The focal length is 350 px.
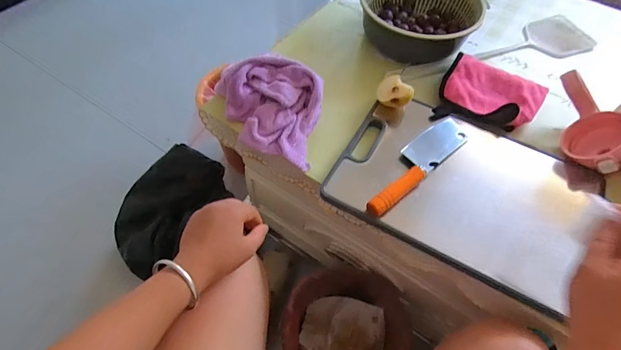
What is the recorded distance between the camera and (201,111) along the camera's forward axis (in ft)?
1.96

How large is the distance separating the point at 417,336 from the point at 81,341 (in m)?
0.52

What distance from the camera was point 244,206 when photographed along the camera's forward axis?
44.4 centimetres

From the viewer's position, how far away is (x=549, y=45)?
0.70 meters

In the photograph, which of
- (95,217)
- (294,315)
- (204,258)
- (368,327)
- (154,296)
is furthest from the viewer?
(95,217)

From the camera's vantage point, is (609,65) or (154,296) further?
(609,65)

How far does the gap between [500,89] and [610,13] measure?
455 millimetres

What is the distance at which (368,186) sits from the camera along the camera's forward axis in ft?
1.64

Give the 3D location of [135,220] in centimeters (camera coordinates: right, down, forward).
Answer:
(-44.3, 11.6, 87.9)

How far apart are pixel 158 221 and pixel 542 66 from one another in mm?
877

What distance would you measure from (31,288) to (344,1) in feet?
3.32

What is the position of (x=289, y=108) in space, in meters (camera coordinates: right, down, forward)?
(-0.033, -0.105, 0.550)

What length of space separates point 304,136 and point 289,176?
0.07 meters

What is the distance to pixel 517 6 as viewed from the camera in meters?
0.77

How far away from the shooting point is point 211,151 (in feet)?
3.25

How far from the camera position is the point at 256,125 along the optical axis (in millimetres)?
537

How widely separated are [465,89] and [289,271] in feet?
1.87

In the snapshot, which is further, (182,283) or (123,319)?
(182,283)

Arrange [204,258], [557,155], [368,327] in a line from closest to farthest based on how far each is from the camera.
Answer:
1. [204,258]
2. [557,155]
3. [368,327]

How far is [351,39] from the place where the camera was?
0.69 meters

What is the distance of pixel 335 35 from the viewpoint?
0.69 m

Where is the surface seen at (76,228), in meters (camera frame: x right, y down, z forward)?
(-0.712, 0.162, 1.052)

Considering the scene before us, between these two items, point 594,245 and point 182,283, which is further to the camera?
point 182,283
